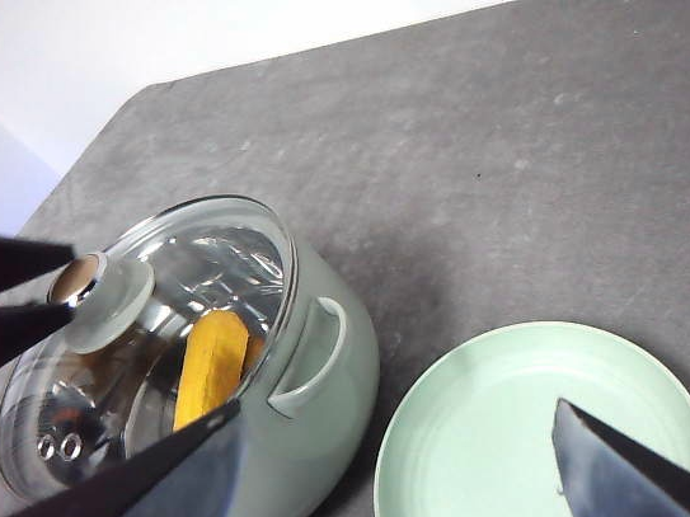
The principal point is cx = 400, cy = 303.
Input: Give me the position of the lid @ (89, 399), taking the gripper's closed fingertip point as the reference, in inches along the camera axes (x forward, y right, z up).
Output: (11.4, -9.0, -1.8)
